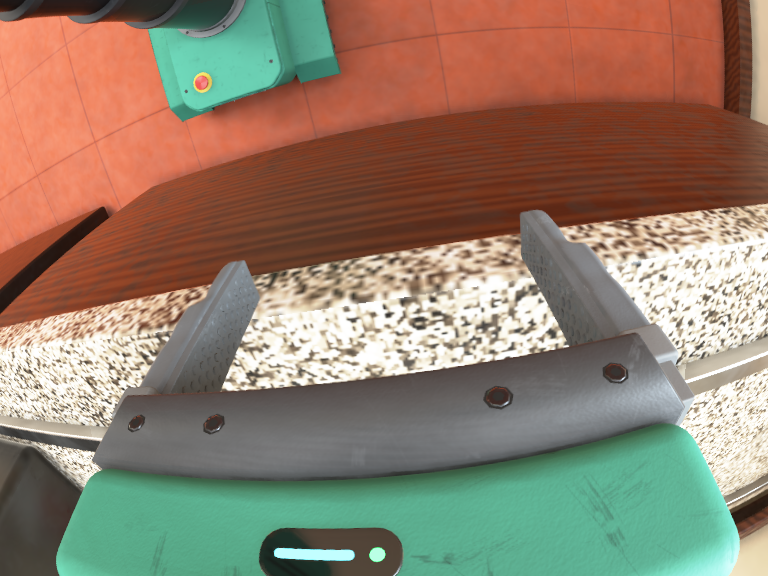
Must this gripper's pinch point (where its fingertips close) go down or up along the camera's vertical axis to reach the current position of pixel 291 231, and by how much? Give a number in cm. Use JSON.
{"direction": "up", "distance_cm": 5.6}

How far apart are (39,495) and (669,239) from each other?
2.325 feet

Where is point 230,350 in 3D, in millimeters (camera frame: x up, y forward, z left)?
(-22, 129, 54)

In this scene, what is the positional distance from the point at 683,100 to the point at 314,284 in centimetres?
135.3

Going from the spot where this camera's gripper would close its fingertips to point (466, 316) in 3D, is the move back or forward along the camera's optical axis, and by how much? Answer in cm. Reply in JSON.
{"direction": "forward", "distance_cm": 5.1}

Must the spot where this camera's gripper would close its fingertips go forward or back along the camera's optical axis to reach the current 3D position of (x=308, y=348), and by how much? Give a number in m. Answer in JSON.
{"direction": "forward", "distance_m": 0.066}

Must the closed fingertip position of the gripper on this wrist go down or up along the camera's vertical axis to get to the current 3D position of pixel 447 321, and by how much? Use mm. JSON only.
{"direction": "down", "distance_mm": 30}

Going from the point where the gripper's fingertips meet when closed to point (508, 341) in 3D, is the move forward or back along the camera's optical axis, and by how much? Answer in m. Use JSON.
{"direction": "forward", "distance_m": 0.061}

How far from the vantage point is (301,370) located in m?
0.228

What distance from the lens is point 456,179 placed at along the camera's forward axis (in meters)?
0.503

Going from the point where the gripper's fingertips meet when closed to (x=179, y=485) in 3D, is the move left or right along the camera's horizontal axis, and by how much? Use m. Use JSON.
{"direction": "left", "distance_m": 0.033}

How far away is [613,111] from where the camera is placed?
2.573ft

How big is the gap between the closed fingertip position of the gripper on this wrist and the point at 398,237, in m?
0.239

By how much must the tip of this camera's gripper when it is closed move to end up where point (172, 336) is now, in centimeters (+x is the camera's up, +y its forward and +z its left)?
(-2.8, -3.7, 6.9)

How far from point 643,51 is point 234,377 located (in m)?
1.303

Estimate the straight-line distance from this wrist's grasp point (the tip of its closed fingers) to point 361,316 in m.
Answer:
0.060

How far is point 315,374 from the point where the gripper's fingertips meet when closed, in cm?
10.9

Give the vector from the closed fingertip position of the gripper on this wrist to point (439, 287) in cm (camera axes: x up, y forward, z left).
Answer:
(-1.2, 4.4, -2.9)

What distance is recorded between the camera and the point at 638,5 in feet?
2.458

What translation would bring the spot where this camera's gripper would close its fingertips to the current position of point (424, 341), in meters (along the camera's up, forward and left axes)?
(-0.042, 0.061, -0.023)
